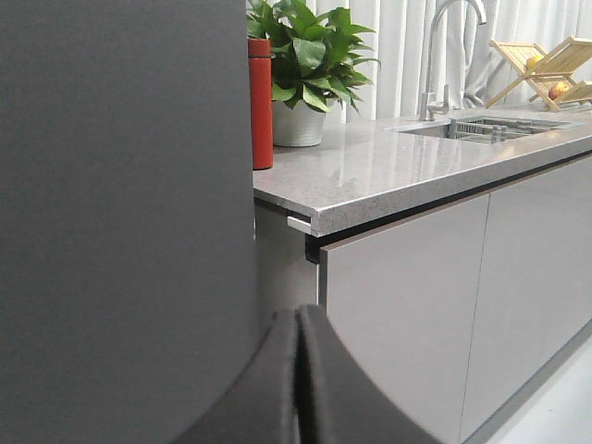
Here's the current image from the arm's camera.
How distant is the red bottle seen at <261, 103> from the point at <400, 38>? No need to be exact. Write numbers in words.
ninety-nine centimetres
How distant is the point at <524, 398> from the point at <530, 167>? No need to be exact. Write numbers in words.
eighty-four centimetres
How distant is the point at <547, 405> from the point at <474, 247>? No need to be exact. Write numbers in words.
eighty-seven centimetres
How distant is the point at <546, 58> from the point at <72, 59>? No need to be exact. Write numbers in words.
two hundred ten centimetres
